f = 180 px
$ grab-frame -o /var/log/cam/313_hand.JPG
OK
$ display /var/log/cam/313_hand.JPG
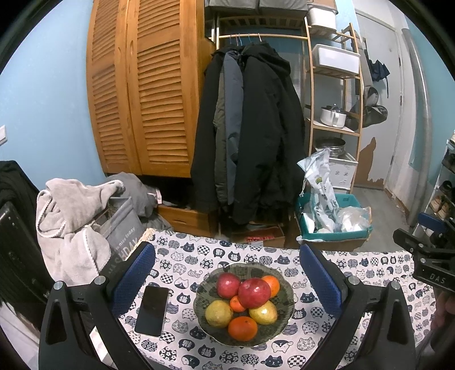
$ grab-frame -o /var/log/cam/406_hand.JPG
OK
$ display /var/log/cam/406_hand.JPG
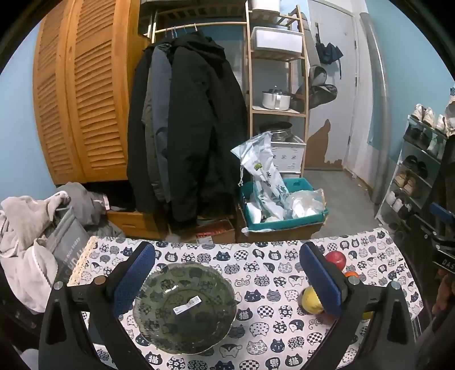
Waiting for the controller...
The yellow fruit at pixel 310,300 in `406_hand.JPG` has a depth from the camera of 303 mm.
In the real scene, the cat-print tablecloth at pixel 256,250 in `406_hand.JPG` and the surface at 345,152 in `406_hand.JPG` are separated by 1863 mm, point to point.
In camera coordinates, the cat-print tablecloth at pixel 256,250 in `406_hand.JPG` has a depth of 469 mm.
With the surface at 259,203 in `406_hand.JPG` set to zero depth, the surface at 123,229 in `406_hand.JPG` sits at 201 mm.
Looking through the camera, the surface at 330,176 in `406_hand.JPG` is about 1639 mm away.
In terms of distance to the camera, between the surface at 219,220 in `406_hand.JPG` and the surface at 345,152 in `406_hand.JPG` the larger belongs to the surface at 345,152 in `406_hand.JPG`.
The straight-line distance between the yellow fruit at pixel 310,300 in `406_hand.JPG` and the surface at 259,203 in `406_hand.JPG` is 450 mm.
